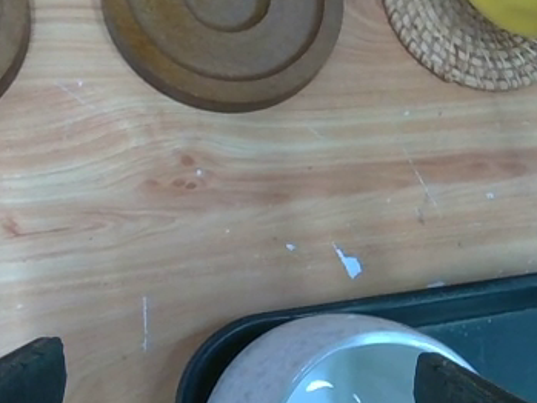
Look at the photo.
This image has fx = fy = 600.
The lateral offset of the woven tan coaster located at (451, 39) from the gripper fingertips is 99 millimeters right.
The covered brown coaster located at (222, 3) has a depth from the camera of 269 millimeters.
The side offset from the fingertips to the covered brown coaster located at (222, 3) works out to 12 millimeters left.
Depth-wise, along the approach, the woven tan coaster located at (451, 39) lies in front of the fingers by 199 millimeters.
